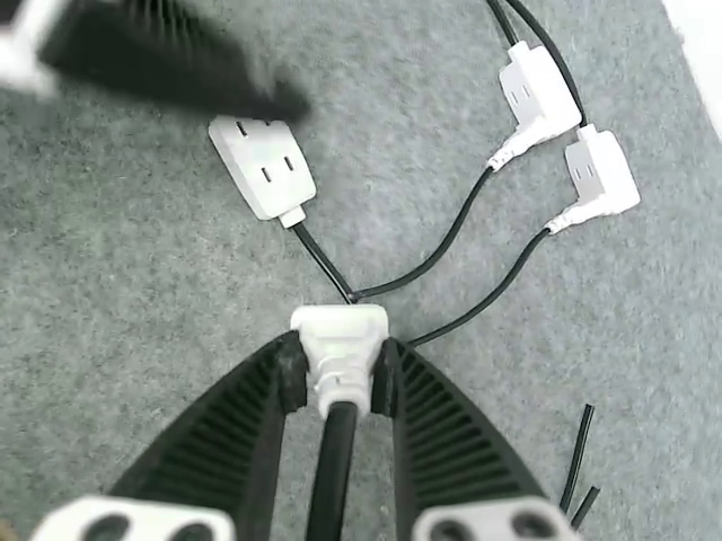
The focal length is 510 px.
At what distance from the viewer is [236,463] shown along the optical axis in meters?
0.088

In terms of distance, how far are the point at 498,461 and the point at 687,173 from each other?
393 millimetres

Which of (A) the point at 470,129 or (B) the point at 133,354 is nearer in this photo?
(B) the point at 133,354

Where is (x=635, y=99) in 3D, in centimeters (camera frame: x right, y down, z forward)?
(20.1, -12.0, 37.0)

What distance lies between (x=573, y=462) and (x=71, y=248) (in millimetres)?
307

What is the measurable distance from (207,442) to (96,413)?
0.153m

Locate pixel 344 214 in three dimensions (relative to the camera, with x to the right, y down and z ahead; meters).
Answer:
(-0.006, -0.027, 0.268)

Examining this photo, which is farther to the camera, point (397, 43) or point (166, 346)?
point (397, 43)

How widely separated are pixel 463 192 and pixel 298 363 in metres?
0.205

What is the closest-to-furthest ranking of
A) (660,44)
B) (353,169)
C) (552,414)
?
(353,169), (552,414), (660,44)

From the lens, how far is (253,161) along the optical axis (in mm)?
232

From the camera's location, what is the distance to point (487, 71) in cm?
31.3

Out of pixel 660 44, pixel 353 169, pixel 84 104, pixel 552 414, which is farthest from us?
pixel 660 44

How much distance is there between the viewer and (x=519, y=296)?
0.313m

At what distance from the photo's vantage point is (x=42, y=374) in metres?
0.209

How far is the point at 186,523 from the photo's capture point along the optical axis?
7.2cm

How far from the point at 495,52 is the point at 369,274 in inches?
6.45

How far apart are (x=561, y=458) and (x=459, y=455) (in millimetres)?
269

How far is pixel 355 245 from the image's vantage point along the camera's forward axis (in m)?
0.270

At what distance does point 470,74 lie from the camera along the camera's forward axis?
0.308 m

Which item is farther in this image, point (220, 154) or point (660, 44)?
point (660, 44)

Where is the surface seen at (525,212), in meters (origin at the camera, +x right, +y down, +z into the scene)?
(0.105, -0.033, 0.319)

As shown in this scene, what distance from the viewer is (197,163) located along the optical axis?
0.787 feet
